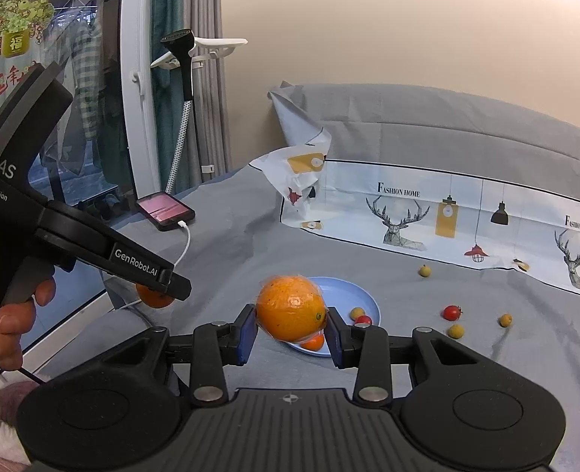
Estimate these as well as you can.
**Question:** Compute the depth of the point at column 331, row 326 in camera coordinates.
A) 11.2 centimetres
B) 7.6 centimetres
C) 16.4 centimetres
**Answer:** A)

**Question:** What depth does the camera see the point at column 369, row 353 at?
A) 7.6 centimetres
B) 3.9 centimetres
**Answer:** A)

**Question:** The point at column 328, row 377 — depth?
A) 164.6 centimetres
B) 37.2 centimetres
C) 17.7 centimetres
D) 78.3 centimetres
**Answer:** B)

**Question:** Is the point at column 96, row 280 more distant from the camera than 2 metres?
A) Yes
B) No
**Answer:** B)

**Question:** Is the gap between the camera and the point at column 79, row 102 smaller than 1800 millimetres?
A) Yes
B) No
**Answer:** A)

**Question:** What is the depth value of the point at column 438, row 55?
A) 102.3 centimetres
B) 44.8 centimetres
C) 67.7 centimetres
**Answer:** C)

